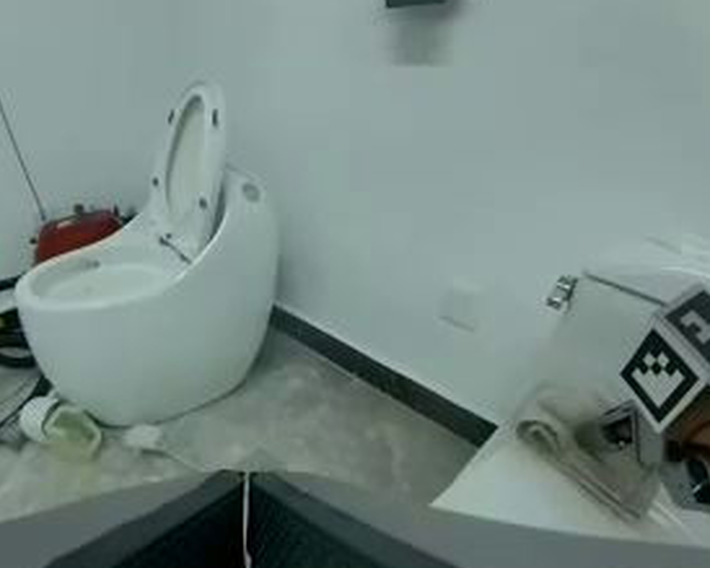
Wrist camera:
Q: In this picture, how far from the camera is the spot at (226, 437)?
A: 37.0 in.
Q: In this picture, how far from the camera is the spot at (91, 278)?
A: 35.9 in.
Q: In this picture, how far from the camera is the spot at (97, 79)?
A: 44.0 in.
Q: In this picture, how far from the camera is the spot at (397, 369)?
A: 45.0 in.
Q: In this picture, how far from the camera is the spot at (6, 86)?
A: 34.7 in.
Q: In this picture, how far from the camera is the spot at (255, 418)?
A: 40.2 in.
